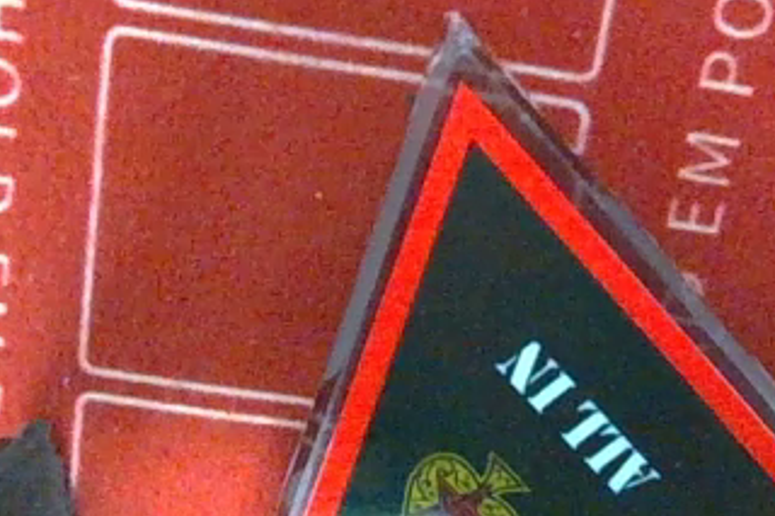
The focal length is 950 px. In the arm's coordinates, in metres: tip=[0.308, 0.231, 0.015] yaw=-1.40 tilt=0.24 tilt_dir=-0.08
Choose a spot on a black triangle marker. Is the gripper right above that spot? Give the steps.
Black triangle marker: pixel (543, 437)
Spot straight below the gripper: (499, 485)
Gap right in the picture: about 0.005 m
Gap up in the picture: about 0.009 m
Picture right, in the arm's axes = (cos(yaw), sin(yaw)) = (cos(-1.40), sin(-1.40)) = (0.170, -0.985)
Picture up, in the arm's axes = (-sin(yaw), cos(yaw)) = (0.985, 0.170)
Move = gap right * picture right + gap up * picture up = 0.005 * (0.170, -0.985) + 0.009 * (0.985, 0.170) = (0.010, -0.003) m
Goal = tip + move = (0.308, 0.231) + (0.010, -0.003) = (0.318, 0.228) m
Distance to move = sqrt(0.010^2 + (-0.003)^2) = 0.010 m
Lined up (within 0.02 m)? 0.010 < 0.02, so yes
